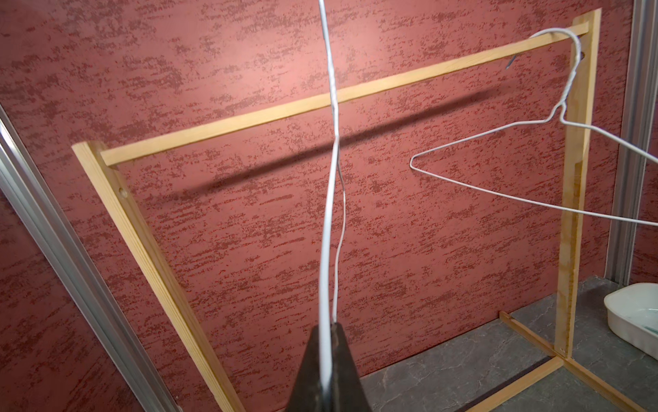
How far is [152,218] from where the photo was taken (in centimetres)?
41.3

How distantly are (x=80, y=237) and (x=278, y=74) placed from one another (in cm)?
43.3

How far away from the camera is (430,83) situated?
1.430ft

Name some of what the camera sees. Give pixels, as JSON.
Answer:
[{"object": "bare white wire hanger", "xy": [329, 214]}]

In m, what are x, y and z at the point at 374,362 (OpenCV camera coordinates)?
(0.122, 0.377, 0.589)

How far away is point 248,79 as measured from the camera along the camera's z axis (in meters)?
0.383

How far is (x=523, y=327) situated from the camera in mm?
561

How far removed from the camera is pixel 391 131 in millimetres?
446

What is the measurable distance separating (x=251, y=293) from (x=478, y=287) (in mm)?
553

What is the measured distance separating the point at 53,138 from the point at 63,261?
0.185 meters

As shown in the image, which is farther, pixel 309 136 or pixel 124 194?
pixel 309 136

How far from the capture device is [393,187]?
47.6 cm

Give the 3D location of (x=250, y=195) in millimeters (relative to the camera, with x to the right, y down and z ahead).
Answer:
(-142, -15, 430)

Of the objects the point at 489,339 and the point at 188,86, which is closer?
the point at 188,86

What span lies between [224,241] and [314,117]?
0.277m

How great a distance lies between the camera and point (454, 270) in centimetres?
56.0

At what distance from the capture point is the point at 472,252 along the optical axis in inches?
21.89

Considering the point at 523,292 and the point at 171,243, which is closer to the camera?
the point at 171,243
